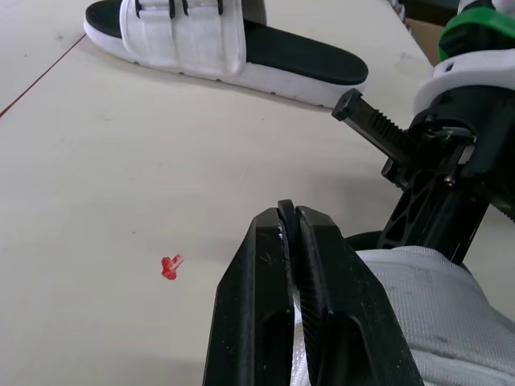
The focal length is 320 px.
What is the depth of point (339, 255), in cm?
7.1
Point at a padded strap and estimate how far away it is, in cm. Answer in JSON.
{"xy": [199, 40], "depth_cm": 25.8}
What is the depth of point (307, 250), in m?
0.073
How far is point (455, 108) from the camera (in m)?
0.124
